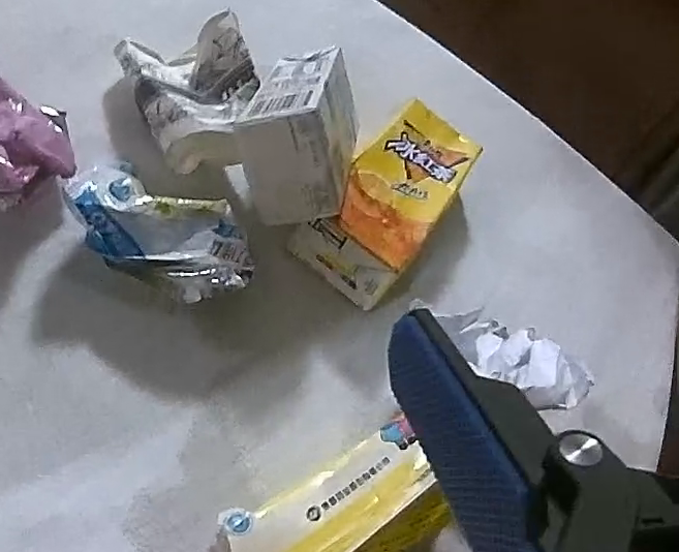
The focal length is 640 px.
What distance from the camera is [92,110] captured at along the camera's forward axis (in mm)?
316

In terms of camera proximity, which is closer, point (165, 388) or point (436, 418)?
point (436, 418)

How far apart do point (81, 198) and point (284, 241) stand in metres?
0.113

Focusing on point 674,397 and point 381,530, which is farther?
point 674,397

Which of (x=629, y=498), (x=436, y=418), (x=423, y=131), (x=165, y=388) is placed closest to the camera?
(x=629, y=498)

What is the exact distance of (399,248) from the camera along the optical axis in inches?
12.35

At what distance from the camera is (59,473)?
225 mm

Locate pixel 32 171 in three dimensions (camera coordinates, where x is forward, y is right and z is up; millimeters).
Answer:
(255, -134, 44)

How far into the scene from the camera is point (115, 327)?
0.873 ft

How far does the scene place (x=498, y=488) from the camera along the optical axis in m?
0.083

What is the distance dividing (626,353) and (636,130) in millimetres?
255

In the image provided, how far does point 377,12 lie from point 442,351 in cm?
44.8

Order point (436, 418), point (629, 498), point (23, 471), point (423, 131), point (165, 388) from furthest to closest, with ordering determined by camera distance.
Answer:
point (423, 131)
point (165, 388)
point (23, 471)
point (436, 418)
point (629, 498)

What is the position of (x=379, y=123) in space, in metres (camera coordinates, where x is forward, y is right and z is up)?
(0.412, 0.028, 0.098)

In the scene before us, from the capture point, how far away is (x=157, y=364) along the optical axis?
267 millimetres

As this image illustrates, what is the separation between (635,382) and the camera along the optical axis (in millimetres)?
400

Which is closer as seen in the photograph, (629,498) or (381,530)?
(629,498)

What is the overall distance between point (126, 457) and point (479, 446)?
0.626 feet

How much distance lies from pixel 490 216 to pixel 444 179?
0.072m

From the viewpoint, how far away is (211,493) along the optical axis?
251 millimetres

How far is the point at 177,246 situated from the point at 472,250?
194 millimetres

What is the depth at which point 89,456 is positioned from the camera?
0.235 metres

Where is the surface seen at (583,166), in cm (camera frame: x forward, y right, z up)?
(50.7, 21.0, 8.0)
